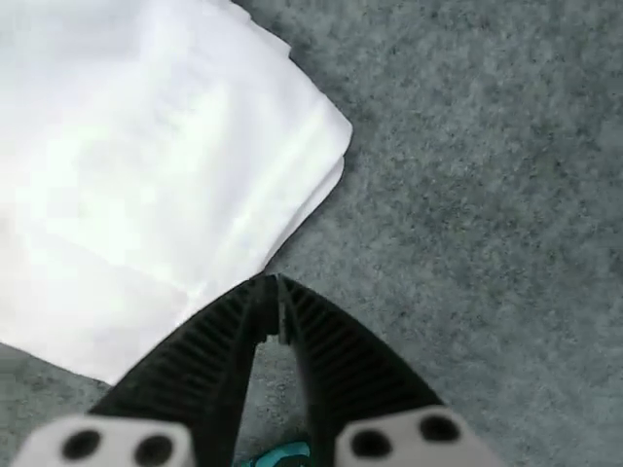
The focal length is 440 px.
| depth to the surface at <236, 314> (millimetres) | 111 |
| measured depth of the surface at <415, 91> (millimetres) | 189 |
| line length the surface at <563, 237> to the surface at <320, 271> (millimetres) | 123 |
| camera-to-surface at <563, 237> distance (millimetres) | 222 |
